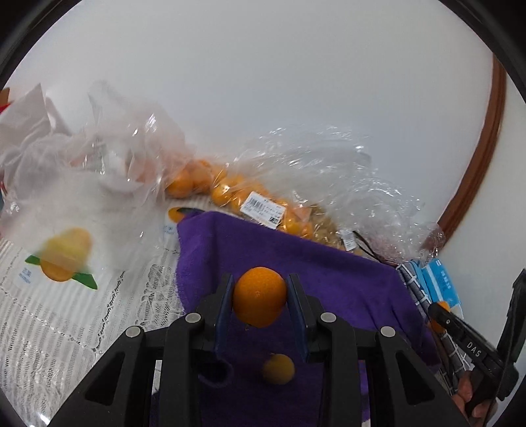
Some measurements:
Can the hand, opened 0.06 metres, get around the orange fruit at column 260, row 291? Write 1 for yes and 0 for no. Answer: 1
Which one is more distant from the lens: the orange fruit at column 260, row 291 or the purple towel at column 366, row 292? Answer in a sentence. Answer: The purple towel is farther.
